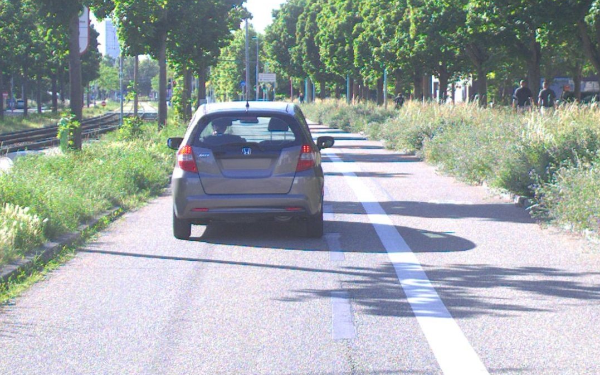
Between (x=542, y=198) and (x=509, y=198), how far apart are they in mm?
4926

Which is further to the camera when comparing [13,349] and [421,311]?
[421,311]

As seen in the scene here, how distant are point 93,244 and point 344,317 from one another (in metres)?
7.08

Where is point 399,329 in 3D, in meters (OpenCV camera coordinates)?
(0.67, 0.95, 12.89)

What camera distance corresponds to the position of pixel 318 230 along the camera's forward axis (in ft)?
72.8

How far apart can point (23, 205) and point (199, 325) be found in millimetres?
6064

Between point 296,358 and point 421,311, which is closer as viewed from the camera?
point 296,358

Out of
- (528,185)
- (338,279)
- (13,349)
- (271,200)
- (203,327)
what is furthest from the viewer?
(528,185)

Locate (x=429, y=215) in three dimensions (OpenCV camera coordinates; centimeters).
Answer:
(167, 35, 2458)

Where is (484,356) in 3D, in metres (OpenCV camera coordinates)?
(1.11, 1.01, 11.45)

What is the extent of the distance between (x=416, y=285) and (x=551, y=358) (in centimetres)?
454

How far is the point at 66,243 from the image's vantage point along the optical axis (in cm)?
1929

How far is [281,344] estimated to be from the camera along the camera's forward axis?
40.2ft

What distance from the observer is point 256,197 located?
20.0 m

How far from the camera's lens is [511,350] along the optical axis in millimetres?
11626

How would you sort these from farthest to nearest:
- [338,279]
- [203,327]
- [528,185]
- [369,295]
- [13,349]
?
[528,185], [338,279], [369,295], [203,327], [13,349]

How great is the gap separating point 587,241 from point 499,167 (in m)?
11.4

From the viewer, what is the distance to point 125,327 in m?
13.3

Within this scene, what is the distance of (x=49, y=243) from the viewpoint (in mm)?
18676

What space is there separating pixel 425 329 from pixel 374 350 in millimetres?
1184

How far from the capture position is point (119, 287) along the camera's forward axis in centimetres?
1586

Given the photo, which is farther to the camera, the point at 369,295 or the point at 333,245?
the point at 333,245

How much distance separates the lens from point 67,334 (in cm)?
1289
